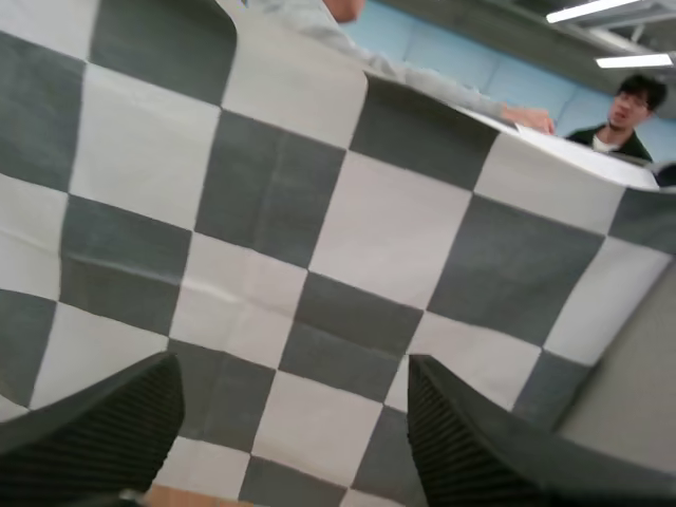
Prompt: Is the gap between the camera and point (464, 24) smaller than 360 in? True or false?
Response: True.

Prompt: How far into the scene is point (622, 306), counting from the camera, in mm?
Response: 491 mm, roughly.

